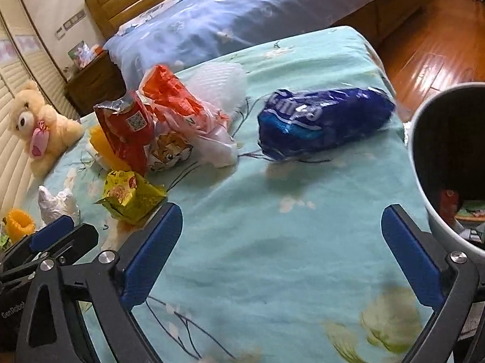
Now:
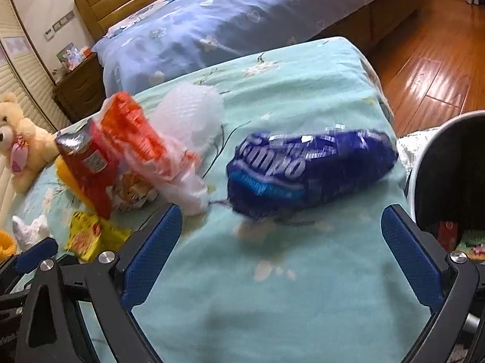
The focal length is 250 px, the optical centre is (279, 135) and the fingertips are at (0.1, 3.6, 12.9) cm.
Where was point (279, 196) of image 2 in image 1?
[301, 135]
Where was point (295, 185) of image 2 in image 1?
[314, 126]
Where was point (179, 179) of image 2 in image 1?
[214, 133]
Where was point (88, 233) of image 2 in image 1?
[123, 187]
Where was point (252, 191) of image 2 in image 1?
[279, 130]
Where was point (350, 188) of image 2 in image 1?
[357, 132]
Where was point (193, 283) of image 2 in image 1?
[223, 222]
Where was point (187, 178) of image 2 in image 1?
[220, 133]
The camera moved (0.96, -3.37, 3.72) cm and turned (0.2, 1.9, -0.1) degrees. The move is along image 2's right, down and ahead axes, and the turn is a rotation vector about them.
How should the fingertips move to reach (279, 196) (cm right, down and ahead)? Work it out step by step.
Match in image 1: (301, 135)
Lens distortion: small
Corrected for the turn = (301, 135) rotated by (-0.2, -1.9, 0.1) degrees = (293, 136)
Disparity in y = 136 - 196 = -60 px
Pixels from centre = 136 - 135 = 1 px
Depth = (focal length * move down - pixels from centre * move ahead) / disparity = (250 * (-3.37) - 1 * 3.72) / (-60) = (-842.5 - 3.72) / (-60) = -846.22 / (-60) = 14.1 cm
Right of the camera = (x - centre x) * depth / focal length = (279 - 279) * 14.1 / 250 = 0.0 cm
Down from the camera = (y - centre y) * depth / focal length = (196 - 135) * 14.1 / 250 = 3.4 cm
From the fingertips = (right, down, depth) - fingertips = (0.0, 3.4, 14.1) - (0.1, 3.6, 12.9) = (-0.1, -0.2, 1.2) cm
Between the fingers? maybe
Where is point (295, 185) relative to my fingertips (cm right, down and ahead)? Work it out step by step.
Match in image 1: (314, 126)
Lens distortion: small
Corrected for the turn = (314, 126) rotated by (-0.2, -1.9, 0.1) degrees = (306, 127)
Disparity in y = 127 - 185 = -58 px
Pixels from centre = 127 - 135 = -8 px
Depth = (focal length * move down - pixels from centre * move ahead) / disparity = (250 * (-3.37) - (-8) * 3.72) / (-58) = (-842.5 - (-29.76)) / (-58) = -812.74 / (-58) = 14.0 cm
Right of the camera = (x - centre x) * depth / focal length = (295 - 279) * 14.0 / 250 = 0.9 cm
Down from the camera = (y - centre y) * depth / focal length = (185 - 135) * 14.0 / 250 = 2.8 cm
From the fingertips = (right, down, depth) - fingertips = (0.9, 2.8, 14.0) - (0.1, 3.6, 12.9) = (0.8, -0.8, 1.1) cm
Between the fingers? maybe
